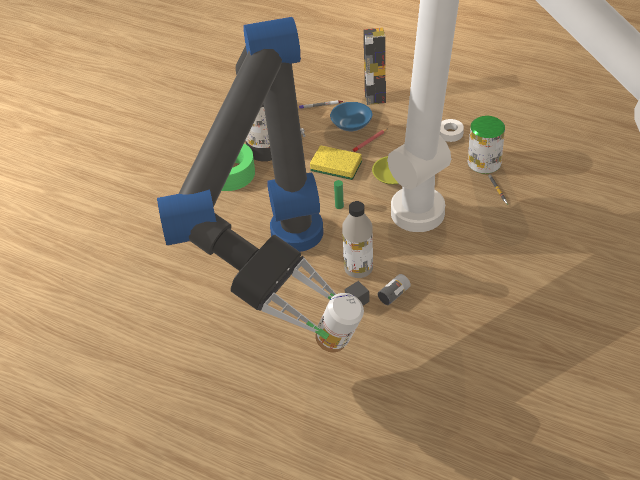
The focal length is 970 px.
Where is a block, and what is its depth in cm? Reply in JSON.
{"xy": [359, 292], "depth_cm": 186.7}
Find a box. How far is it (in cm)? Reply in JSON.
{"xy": [375, 65], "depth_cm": 224.1}
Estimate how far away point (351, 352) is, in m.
1.810
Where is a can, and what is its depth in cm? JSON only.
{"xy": [486, 144], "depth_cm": 206.7}
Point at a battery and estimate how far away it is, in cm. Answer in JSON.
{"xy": [394, 289], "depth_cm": 187.2}
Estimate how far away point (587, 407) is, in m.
1.699
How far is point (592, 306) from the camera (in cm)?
185.7
